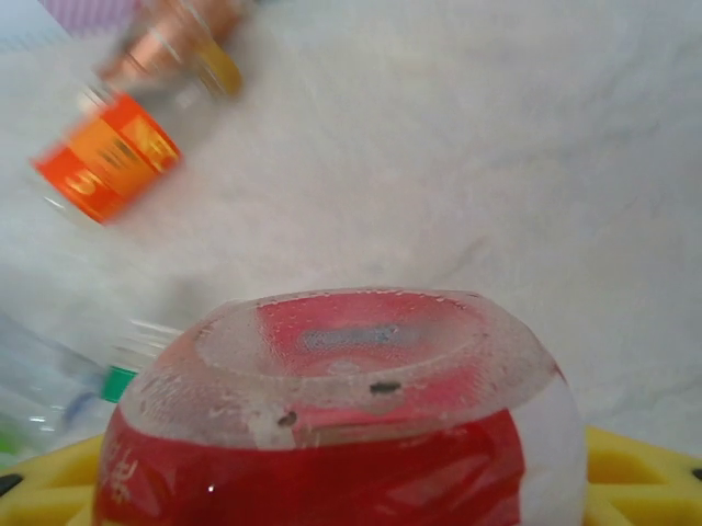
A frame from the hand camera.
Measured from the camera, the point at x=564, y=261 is 28cm away.
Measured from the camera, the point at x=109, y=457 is 7cm away.
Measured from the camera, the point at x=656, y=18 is 32cm away.
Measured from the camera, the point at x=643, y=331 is 26cm away.
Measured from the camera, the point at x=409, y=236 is 29cm away.
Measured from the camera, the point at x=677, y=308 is 26cm away.
